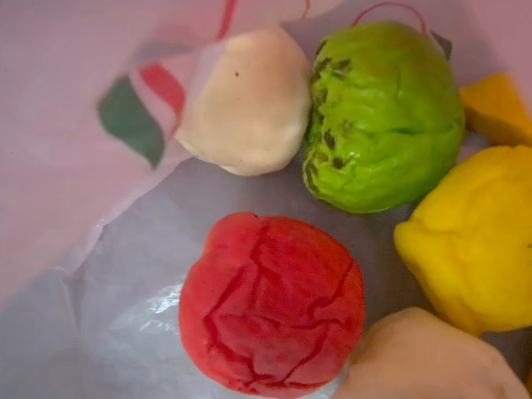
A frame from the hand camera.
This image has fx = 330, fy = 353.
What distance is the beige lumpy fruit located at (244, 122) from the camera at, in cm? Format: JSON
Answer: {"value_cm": 14.2}
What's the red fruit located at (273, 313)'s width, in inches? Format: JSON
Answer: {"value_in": 2.7}
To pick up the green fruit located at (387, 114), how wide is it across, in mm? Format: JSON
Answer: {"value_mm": 63}
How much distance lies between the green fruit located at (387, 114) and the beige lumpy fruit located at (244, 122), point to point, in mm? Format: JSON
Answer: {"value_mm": 60}
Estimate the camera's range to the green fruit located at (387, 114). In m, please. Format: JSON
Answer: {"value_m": 0.128}
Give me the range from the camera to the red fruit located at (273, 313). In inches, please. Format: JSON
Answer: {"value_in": 4.7}
